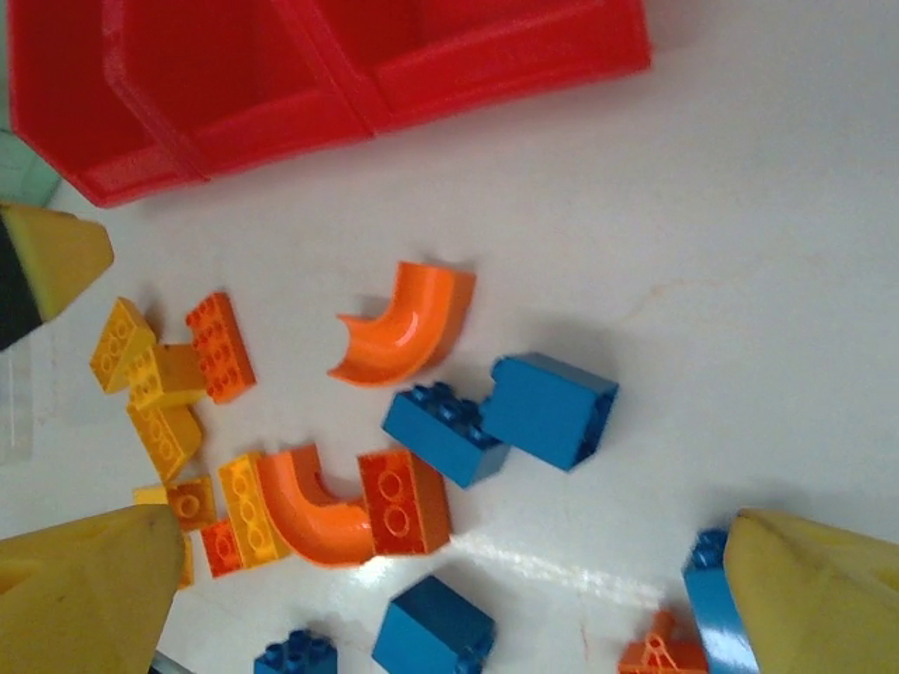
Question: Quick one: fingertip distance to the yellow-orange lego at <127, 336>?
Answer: My estimate: 35.3 centimetres.

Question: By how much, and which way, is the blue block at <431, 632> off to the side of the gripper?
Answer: Just about 0.8 centimetres to the left.

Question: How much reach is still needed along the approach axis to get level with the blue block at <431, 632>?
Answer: 8.1 centimetres along the approach axis.

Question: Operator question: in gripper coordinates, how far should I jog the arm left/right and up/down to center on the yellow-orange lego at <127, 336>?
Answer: Move the gripper 22.0 centimetres to the left and 9.4 centimetres down.

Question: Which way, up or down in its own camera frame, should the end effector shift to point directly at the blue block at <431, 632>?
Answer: Down, toward the blue block at <431, 632>.

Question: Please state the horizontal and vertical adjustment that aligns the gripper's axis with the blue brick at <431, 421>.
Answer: To line the gripper up with the blue brick at <431, 421> in its own frame, it should move 0.9 centimetres to the left and 6.2 centimetres down.

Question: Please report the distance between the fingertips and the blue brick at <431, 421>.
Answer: It measures 13.5 centimetres.

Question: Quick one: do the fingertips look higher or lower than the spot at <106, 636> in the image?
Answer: The fingertips are higher in the image.

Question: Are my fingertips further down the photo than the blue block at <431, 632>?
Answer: No.

